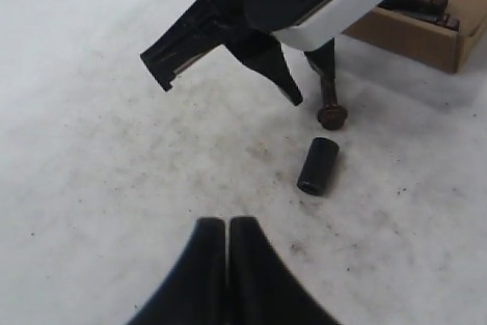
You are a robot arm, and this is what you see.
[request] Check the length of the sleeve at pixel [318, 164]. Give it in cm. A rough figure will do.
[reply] I make the sleeve at pixel [318, 164] about 4 cm.
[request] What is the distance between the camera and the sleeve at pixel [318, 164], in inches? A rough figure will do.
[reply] About 13 in.
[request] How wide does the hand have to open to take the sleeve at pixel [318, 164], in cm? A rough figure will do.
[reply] Best guess: 2 cm.
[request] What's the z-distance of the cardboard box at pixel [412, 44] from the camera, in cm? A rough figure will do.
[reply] Roughly 35 cm from the viewpoint.
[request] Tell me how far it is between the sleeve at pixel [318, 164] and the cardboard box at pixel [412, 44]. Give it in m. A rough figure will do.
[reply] I get 0.11 m.
